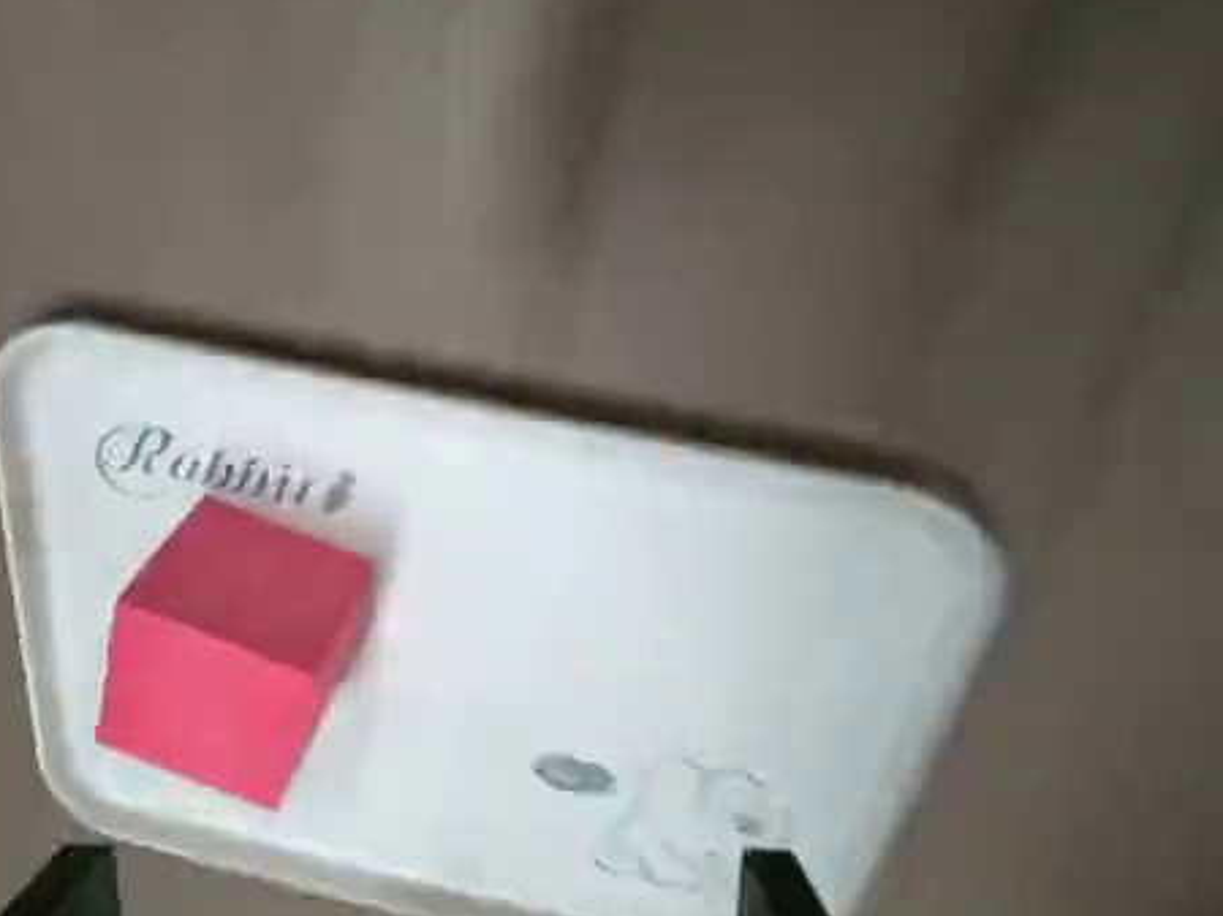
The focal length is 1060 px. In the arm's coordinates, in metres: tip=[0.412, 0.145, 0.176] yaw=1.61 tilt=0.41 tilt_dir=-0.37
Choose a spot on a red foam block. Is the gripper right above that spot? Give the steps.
Red foam block: pixel (237, 648)
Spot straight below the gripper: (570, 426)
Gap right in the picture ~ -0.085 m
Gap up in the picture ~ -0.050 m
Picture right, in the arm's axes = (cos(yaw), sin(yaw)) = (cos(1.61), sin(1.61)) = (-0.039, 0.999)
Picture up, in the arm's axes = (-sin(yaw), cos(yaw)) = (-0.999, -0.039)
Move = gap right * picture right + gap up * picture up = -0.085 * (-0.039, 0.999) + (-0.050) * (-0.999, -0.039) = (0.053, -0.083) m
New position = tip + move = (0.412, 0.145) + (0.053, -0.083) = (0.465, 0.062) m
Length of the move = sqrt(0.053**2 + (-0.083)**2) = 0.098 m
Lined up (within 0.02 m)? 0.098 >= 0.02, so no
